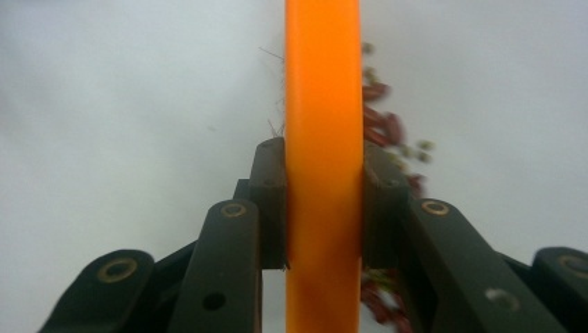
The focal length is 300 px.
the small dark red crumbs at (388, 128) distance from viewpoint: 143 millimetres
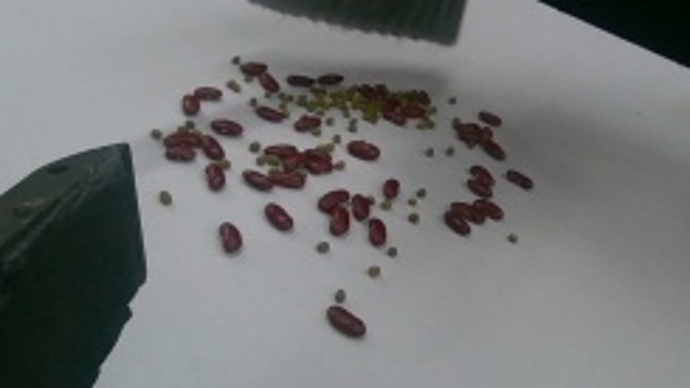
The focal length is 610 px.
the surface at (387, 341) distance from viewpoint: 224 millimetres
